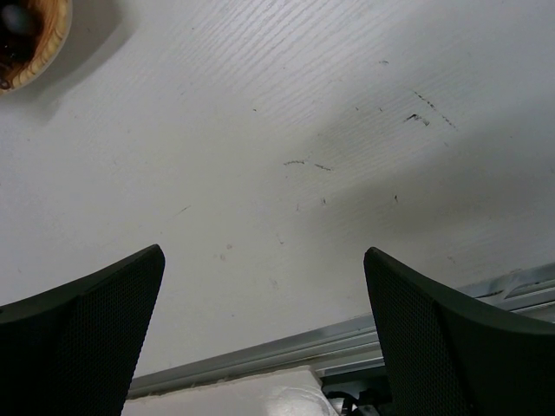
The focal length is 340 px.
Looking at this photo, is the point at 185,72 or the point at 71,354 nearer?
the point at 71,354

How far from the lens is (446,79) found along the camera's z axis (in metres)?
0.194

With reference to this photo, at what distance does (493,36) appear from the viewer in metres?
0.179

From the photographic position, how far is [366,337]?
295 millimetres

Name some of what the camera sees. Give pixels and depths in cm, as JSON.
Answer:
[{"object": "bowl", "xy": [31, 42], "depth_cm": 25.3}]

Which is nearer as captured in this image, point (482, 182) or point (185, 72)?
point (482, 182)

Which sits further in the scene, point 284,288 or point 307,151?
point 284,288

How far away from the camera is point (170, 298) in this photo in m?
0.361

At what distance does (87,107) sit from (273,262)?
20.9 cm

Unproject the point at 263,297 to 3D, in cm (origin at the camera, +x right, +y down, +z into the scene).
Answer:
(-1.4, 7.8, 31.5)

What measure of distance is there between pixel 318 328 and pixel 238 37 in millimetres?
246

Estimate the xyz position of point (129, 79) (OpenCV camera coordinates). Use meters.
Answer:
(-0.116, -0.105, 0.264)

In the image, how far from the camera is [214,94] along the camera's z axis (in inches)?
9.68

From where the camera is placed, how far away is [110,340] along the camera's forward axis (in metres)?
0.102

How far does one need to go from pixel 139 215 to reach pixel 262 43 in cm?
19.6

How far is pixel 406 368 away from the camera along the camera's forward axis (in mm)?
101

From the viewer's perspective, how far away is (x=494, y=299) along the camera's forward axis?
0.791 feet

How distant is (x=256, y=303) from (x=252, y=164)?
5.43 inches
